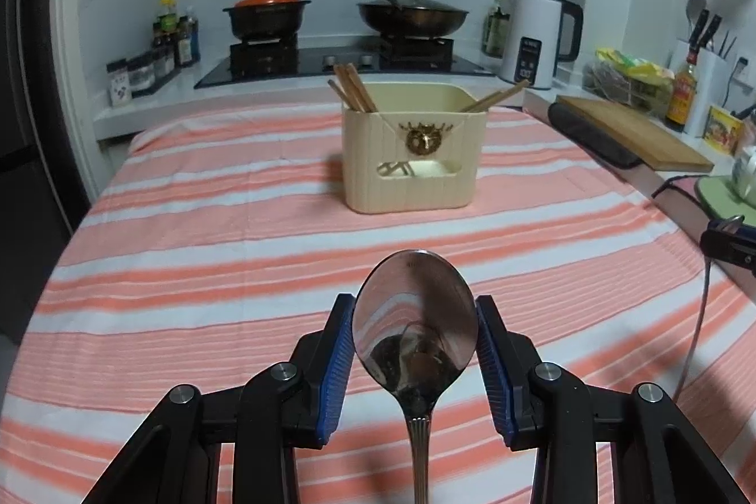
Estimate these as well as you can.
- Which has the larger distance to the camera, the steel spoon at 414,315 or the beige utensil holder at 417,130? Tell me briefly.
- I think the beige utensil holder.
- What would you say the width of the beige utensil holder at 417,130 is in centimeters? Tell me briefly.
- My estimate is 15.7 cm.
